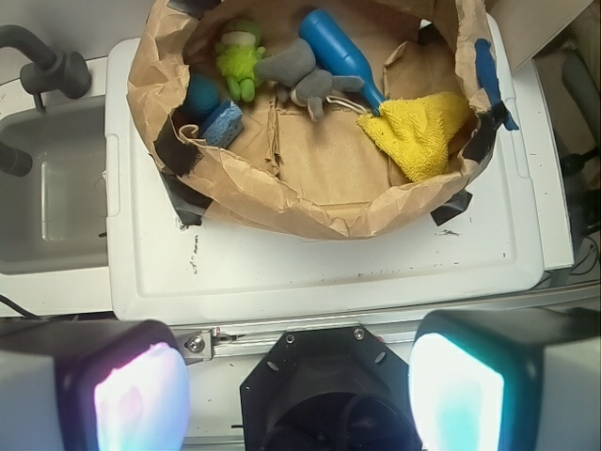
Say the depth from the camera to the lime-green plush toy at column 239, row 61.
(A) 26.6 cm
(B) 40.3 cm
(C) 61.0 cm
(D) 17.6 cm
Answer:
A
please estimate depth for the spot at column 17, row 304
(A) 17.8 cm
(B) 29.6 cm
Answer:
B
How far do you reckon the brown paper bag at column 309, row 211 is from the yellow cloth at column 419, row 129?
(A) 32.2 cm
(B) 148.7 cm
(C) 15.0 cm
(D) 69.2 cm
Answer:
C
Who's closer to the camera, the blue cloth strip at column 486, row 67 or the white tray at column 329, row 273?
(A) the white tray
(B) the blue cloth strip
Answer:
B
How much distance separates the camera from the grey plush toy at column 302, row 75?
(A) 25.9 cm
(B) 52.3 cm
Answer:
A
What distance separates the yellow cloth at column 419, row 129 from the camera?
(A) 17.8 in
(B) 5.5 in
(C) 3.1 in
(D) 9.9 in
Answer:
D
